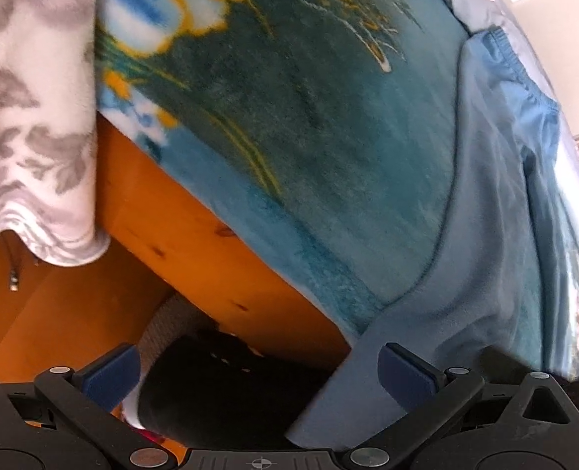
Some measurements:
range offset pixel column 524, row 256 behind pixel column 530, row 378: 9.3 inches
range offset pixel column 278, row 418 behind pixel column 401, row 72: 2.5 inches
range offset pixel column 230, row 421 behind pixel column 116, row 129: 5.0 inches
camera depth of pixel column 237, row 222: 8.0 inches
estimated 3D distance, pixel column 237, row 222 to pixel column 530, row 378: 6.4 inches
